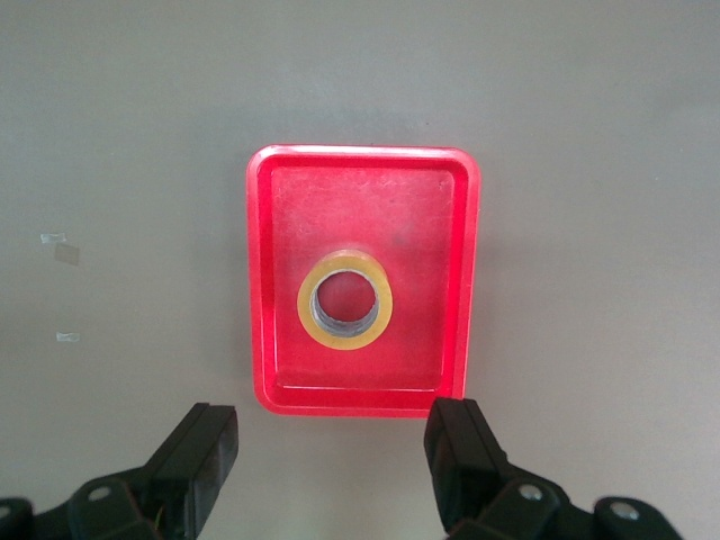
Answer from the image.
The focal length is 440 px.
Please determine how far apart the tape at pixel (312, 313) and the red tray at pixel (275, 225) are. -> Around 11.9cm.
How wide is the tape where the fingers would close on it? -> I'd say 11.3cm.
